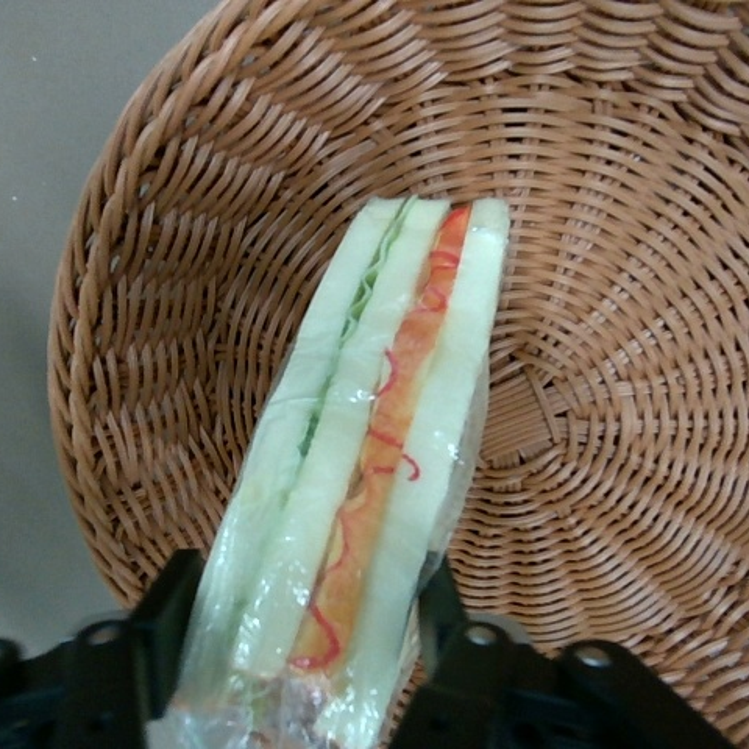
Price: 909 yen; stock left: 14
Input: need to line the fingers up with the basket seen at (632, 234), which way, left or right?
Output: right
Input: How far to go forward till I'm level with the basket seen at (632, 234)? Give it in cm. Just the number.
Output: 4.5
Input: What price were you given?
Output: 909 yen.
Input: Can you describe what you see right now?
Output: A plastic-wrapped sandwich is between my black gripper fingers, above a round brown wicker basket on a grey surface.
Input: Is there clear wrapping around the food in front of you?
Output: Yes, there is.
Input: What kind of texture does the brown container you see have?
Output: A woven wicker texture.
